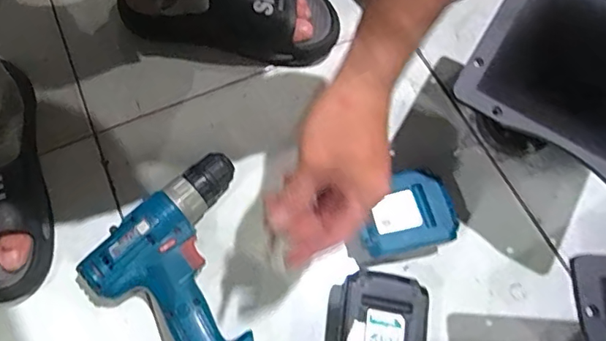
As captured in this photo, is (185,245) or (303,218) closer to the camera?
(303,218)

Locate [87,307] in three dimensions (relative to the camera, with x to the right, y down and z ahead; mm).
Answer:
(-218, 138, 488)

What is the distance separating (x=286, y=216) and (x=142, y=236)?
0.178 meters

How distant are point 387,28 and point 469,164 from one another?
0.301 meters

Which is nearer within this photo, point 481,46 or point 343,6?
point 481,46

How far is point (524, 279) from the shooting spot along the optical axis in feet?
1.819

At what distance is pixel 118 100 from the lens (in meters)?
0.570

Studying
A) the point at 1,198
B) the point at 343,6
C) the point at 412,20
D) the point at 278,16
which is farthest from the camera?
the point at 343,6

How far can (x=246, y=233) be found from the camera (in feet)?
1.759

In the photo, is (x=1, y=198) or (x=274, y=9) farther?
(x=274, y=9)

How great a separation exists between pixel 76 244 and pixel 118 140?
12.3 centimetres

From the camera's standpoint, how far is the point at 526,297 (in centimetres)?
54.7

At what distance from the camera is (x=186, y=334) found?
0.459 meters

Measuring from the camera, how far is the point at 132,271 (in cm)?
46.5

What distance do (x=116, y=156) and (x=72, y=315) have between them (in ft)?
0.573

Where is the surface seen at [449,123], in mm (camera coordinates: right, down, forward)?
(164, -56, 610)

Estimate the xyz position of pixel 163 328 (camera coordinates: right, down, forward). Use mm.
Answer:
(-140, 154, 491)

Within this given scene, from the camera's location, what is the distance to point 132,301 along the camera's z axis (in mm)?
493

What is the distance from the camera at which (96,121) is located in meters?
0.555

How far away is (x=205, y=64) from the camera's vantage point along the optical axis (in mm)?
601

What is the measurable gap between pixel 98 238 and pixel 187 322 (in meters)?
0.137

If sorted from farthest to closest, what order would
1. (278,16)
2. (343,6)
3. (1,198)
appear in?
(343,6) > (278,16) > (1,198)

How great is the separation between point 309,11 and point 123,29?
237 mm
